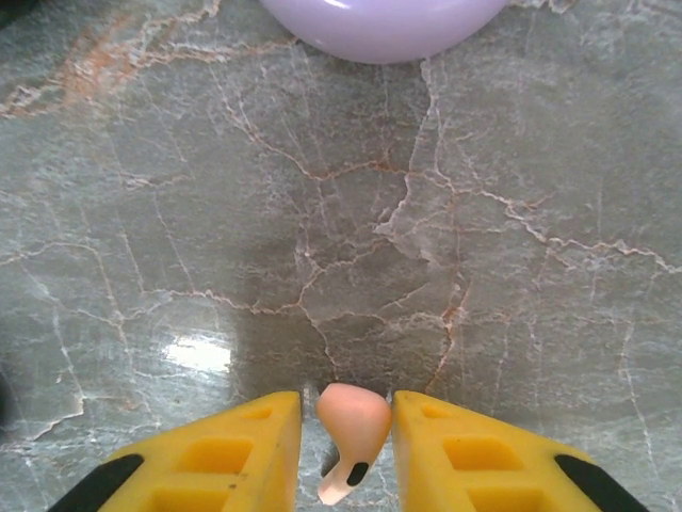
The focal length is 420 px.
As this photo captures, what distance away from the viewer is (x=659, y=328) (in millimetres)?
88

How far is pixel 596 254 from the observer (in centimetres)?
8.4

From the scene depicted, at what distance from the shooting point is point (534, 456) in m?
0.063

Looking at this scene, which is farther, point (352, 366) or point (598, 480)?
point (352, 366)

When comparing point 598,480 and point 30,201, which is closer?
point 598,480

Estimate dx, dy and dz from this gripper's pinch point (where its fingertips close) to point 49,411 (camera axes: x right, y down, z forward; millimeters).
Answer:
(-71, 2, 5)

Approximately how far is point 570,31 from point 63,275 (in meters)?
0.111

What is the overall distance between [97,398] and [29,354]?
0.059 ft

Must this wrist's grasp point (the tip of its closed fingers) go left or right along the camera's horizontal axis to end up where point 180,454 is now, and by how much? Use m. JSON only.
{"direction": "left", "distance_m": 0.026}

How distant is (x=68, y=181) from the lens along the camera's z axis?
0.272 feet

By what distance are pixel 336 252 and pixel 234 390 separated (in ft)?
0.133

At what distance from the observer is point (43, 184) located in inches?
3.28

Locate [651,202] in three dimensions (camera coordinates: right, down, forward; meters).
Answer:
(0.060, -0.010, 0.081)

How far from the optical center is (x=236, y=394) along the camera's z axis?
0.095 m

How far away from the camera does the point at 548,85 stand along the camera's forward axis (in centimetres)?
7.6

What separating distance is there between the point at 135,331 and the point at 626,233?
105mm

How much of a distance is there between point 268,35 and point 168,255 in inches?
1.86

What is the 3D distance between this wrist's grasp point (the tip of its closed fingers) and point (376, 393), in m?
0.008

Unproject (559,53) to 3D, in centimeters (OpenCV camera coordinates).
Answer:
(3.9, -3.6, 7.4)

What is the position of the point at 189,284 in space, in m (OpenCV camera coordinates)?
(-0.033, 0.007, 0.088)

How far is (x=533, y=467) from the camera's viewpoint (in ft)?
0.198

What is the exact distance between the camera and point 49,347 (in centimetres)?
9.3

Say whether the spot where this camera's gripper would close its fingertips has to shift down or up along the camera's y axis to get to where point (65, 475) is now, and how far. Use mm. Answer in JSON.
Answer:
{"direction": "down", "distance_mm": 20}
